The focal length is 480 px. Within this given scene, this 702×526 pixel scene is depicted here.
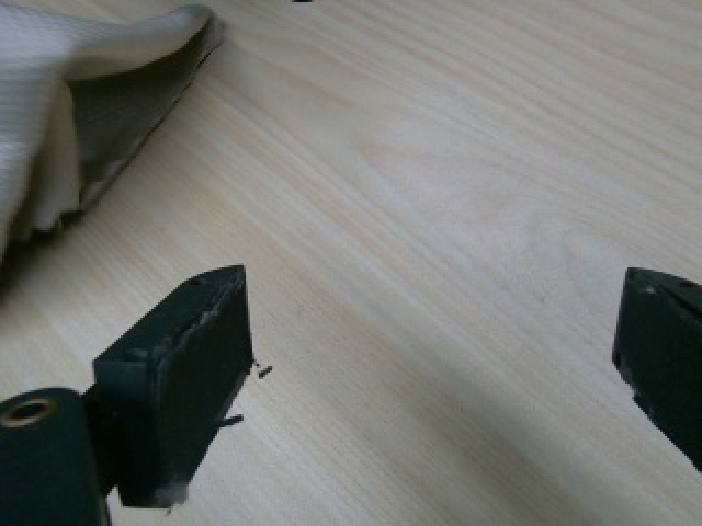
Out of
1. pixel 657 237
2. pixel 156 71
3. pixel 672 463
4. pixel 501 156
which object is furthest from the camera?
pixel 156 71

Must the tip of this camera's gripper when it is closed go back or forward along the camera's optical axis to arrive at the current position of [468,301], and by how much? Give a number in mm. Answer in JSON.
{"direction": "forward", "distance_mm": 52}

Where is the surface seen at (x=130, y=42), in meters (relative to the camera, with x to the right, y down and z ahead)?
(-0.078, -0.079, 0.176)

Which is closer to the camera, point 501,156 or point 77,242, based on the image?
point 501,156

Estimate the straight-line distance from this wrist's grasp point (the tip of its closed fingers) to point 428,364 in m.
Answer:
0.06

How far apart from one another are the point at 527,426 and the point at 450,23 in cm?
17.4

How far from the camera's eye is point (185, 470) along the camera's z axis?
0.242ft

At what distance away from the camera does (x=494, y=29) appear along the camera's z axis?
20.6 centimetres

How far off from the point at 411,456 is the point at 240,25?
213 mm

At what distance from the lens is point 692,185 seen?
16.2 centimetres

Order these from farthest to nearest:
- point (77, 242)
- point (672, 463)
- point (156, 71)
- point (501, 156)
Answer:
point (156, 71) > point (77, 242) > point (501, 156) > point (672, 463)

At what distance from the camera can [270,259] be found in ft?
0.61

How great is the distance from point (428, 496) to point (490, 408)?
3.3 centimetres

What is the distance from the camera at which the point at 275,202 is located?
195mm

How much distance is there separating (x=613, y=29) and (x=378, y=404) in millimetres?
183

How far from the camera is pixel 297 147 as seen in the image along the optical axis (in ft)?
0.67

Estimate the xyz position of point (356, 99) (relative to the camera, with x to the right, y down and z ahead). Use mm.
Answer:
(3, -71, 206)

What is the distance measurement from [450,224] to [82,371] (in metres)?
0.15

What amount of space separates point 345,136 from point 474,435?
12.6 centimetres

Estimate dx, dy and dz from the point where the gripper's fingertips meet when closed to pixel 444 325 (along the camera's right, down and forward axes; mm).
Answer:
(14, 15, 51)

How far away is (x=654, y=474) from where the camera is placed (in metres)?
0.13

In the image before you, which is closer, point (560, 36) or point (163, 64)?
point (560, 36)

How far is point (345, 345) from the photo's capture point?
6.56 inches

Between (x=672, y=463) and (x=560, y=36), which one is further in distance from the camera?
(x=560, y=36)

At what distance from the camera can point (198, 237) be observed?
19.6cm

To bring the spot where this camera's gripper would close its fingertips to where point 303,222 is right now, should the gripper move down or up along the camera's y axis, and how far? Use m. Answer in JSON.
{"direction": "up", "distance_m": 0.022}

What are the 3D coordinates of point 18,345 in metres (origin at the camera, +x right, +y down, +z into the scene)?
(-0.128, 0.032, 0.195)
